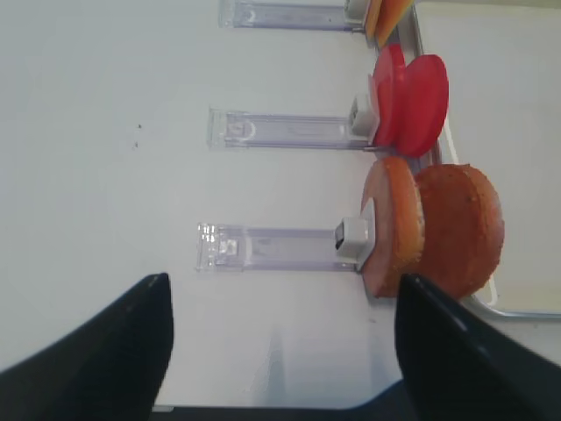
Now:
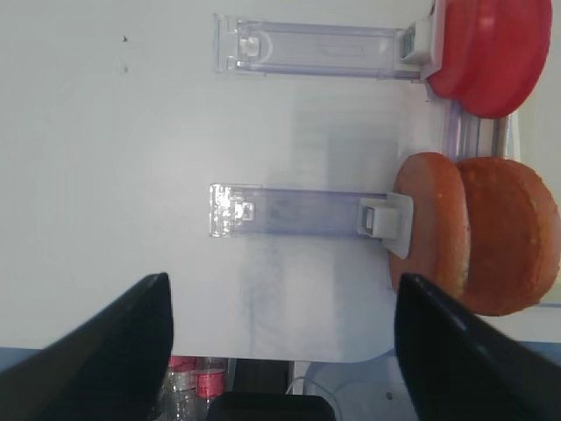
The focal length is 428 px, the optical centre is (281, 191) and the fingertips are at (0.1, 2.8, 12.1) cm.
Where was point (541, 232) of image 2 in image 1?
[477, 188]
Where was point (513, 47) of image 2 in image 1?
[424, 93]
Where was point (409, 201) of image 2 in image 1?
[371, 203]
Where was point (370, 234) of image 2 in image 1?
[342, 246]
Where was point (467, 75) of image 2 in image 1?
[397, 115]
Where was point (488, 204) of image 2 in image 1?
[436, 195]
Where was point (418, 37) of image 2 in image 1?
[359, 104]
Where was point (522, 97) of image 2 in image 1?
[440, 125]
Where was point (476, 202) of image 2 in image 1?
[427, 200]
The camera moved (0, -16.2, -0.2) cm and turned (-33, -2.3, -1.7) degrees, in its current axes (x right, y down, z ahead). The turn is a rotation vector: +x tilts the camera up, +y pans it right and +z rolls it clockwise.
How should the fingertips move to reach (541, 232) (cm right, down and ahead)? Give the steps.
Same point in image 1: (477, 188)
Lens distortion: small
Corrected for the turn = (477, 188) rotated by (33, 2.3, 1.7) degrees = (544, -86)
Shift in y = -86 - 232 = -318 px
Pixels from centre = -86 - 191 = -277 px
Depth = (focal length · move down - pixels from centre · move ahead) / shift = (428 · (-16.2) - (-277) · (-0.2)) / (-318) = (-6933.6 - 55.4) / (-318) = -6989 / (-318) = 22.0 cm
Right of the camera ≈ 13.2 cm
Down from the camera ≈ 2.1 cm
From the fingertips = (right, down, depth) - fingertips = (13.2, 2.1, 22.0) - (0.1, 2.8, 12.1) = (13.1, -0.7, 9.9) cm
Would the fingertips close on that exact spot? no
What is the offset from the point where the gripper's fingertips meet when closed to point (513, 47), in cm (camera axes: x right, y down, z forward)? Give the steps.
Same point in image 1: (424, 93)
Lens distortion: small
Corrected for the turn = (424, 93) rotated by (33, 2.3, 1.7) degrees = (515, -249)
Shift in y = -249 - 47 = -296 px
Pixels from centre = -249 - 191 = -440 px
Depth = (focal length · move down - pixels from centre · move ahead) / shift = (428 · (-16.2) - (-440) · (-0.2)) / (-296) = (-6933.6 - 88) / (-296) = -7021.6 / (-296) = 23.7 cm
Right of the camera ≈ 12.7 cm
Down from the camera ≈ -7.8 cm
From the fingertips = (right, down, depth) - fingertips = (12.7, -7.8, 23.7) - (0.1, 2.8, 12.1) = (12.6, -10.6, 11.6) cm
Would the fingertips close on that exact spot? no
